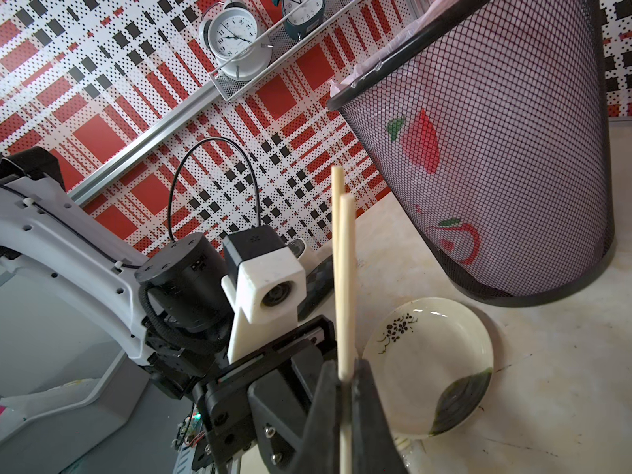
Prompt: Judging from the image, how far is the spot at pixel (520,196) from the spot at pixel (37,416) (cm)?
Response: around 90.4 centimetres

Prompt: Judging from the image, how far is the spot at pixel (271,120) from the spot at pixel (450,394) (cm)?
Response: around 62.2 centimetres

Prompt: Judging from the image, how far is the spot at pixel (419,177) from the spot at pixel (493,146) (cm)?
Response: around 6.2 centimetres

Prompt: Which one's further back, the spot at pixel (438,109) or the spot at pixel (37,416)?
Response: the spot at pixel (37,416)

